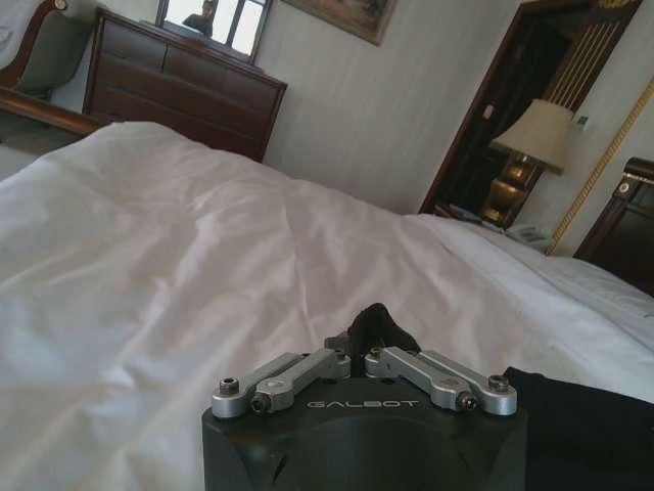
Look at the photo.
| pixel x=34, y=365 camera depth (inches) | 13.7 |
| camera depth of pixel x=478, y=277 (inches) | 43.3 |
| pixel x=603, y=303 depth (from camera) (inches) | 40.8 |
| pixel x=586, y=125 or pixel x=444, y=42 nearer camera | pixel x=586, y=125 |
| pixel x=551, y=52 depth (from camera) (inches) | 113.5 |
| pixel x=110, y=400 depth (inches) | 14.0 |
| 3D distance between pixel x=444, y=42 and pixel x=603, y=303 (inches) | 110.6 |
